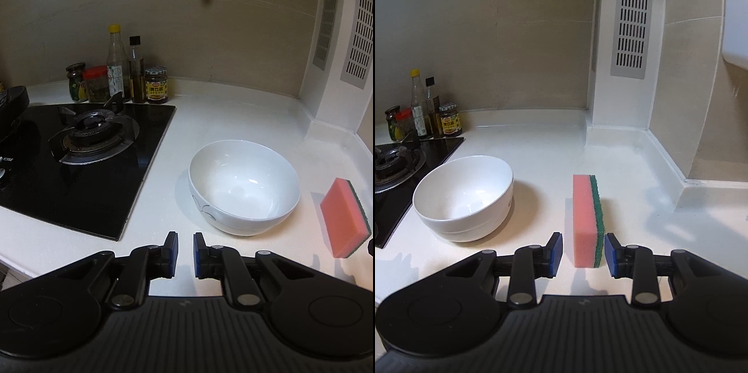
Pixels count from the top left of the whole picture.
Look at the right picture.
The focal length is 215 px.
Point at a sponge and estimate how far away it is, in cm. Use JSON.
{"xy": [588, 221], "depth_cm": 23.2}
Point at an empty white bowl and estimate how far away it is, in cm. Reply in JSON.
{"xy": [465, 198], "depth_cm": 32.9}
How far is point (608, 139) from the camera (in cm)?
52.7
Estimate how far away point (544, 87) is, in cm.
58.0
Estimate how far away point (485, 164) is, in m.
0.330
